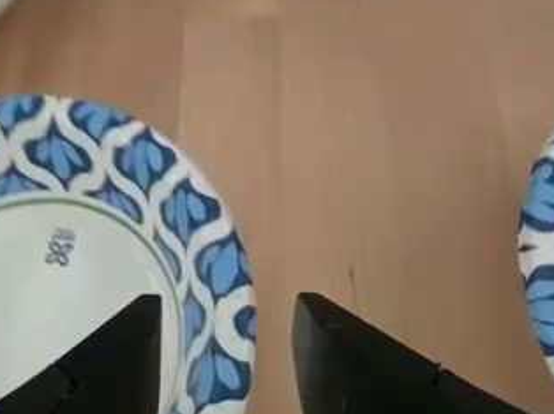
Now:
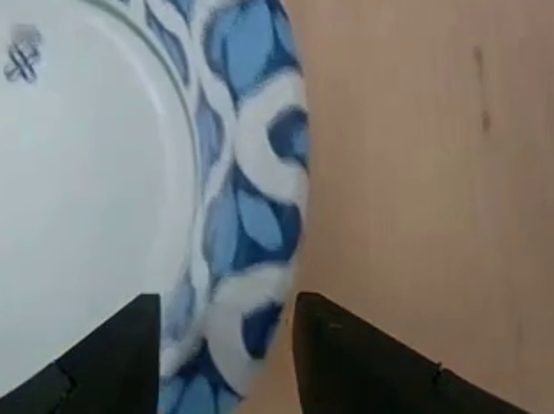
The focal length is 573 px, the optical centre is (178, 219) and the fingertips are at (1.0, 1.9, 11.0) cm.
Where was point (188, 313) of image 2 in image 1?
out of view
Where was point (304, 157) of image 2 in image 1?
[254, 337]
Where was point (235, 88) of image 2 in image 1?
[215, 294]
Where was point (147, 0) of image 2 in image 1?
[156, 228]
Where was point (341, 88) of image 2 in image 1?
[274, 294]
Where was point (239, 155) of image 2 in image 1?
[215, 332]
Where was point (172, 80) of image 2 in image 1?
[165, 274]
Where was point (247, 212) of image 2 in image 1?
[220, 366]
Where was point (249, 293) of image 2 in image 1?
out of view
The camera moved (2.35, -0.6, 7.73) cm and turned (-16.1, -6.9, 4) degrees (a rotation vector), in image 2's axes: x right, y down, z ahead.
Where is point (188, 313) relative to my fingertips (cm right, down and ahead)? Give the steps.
Same point in image 1: out of view, so can't triangulate
Depth ~ 11.7 cm
Right of the camera = (x - centre x) * depth / focal length = (188 - 178) * 11.7 / 573 = 0.2 cm
Down from the camera = (y - centre y) * depth / focal length = (313 - 219) * 11.7 / 573 = 1.9 cm
Offset = (right, down, depth) - fingertips = (0.2, 1.9, 11.7) - (1.0, 1.9, 11.0) = (-0.8, 0.0, 0.7) cm
Between the fingers? maybe
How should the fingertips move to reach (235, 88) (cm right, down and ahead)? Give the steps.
Same point in image 1: (215, 294)
Lens distortion: small
Without the rotation = (215, 294) rotated by (16.1, 6.9, -4) degrees = (285, 126)
Shift in x = 285 - 235 = 50 px
Pixels from centre = 285 - 178 = 107 px
Depth = (focal length * move right - pixels from centre * move ahead) / shift = (573 * 2.35 - 107 * 7.73) / 50 = (1346.55 - 827.11) / 50 = 519.44 / 50 = 10.4 cm
Right of the camera = (x - centre x) * depth / focal length = (235 - 178) * 10.4 / 573 = 1.0 cm
Down from the camera = (y - centre y) * depth / focal length = (88 - 219) * 10.4 / 573 = -2.4 cm
Offset = (right, down, depth) - fingertips = (1.0, -2.4, 10.4) - (1.0, 1.9, 11.0) = (0.0, -4.3, -0.6) cm
Between the fingers? no
